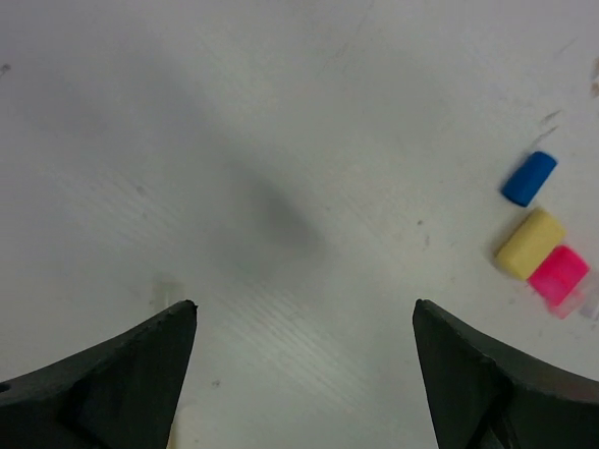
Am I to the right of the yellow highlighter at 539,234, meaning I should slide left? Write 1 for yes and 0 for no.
0

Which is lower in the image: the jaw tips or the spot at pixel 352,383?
In the image, the spot at pixel 352,383 appears lower than the jaw tips.

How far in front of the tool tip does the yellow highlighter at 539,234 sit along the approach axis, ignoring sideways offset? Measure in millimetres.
Still 79 millimetres.

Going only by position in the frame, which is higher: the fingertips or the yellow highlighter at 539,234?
The yellow highlighter at 539,234 is higher in the frame.

